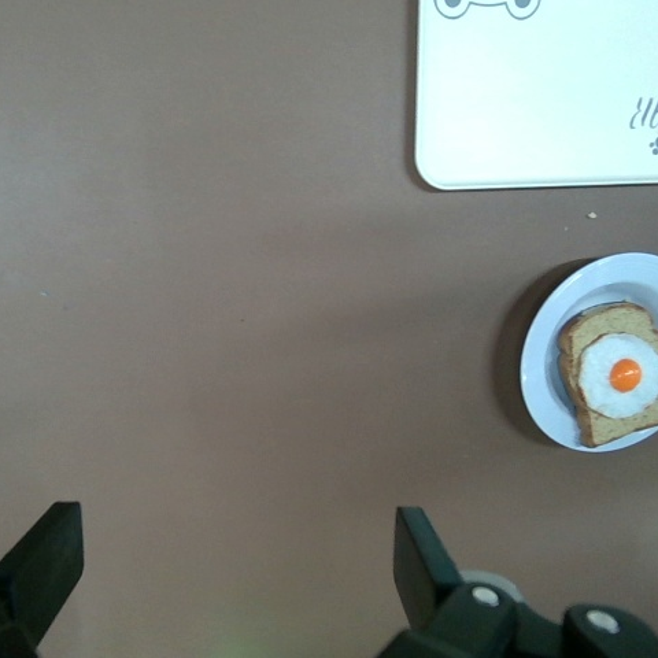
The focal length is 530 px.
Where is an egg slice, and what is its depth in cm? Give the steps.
Location: (620, 366)
Edge pixels: (618, 417), (625, 334)
Apparent size = sqrt((625 - 618)^2 + (417 - 334)^2) = 83 px
Actual size ≈ 8.9 cm
Distance = focal length * actual size / apparent size = 530 * 8.9 / 83 = 56.8 cm
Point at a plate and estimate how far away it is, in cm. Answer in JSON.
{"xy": [650, 281], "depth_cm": 54.8}
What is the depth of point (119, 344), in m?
0.524
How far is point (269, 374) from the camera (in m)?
0.550
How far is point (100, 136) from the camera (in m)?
0.477
